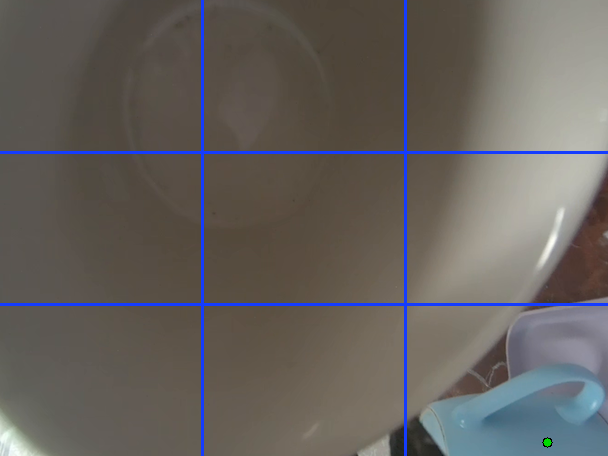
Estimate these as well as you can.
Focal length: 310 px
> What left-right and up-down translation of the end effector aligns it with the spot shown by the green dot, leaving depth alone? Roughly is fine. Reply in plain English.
15 cm right and 10 cm down should do it.
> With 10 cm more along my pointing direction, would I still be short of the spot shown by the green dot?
no
